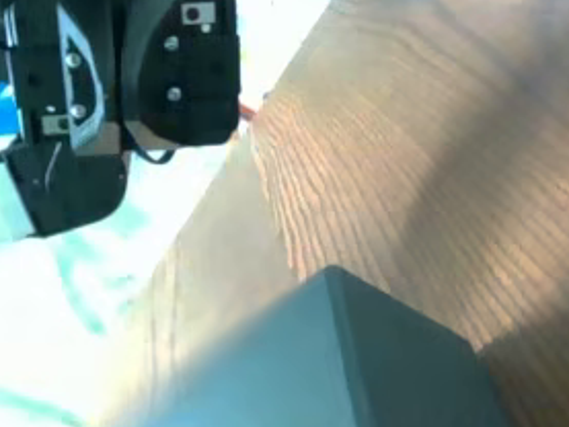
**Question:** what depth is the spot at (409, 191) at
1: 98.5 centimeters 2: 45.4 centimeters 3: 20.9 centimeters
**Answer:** 2

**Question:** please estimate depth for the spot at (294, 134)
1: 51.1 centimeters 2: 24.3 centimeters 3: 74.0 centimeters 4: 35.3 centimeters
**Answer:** 3

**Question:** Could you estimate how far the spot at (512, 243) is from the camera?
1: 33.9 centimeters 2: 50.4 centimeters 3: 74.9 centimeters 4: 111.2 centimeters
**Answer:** 1

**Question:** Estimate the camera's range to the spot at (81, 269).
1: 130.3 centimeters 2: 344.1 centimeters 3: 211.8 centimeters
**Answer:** 1

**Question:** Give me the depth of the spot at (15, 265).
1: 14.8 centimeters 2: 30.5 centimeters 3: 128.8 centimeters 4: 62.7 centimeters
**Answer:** 3

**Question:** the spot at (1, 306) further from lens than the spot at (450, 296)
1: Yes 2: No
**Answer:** 1

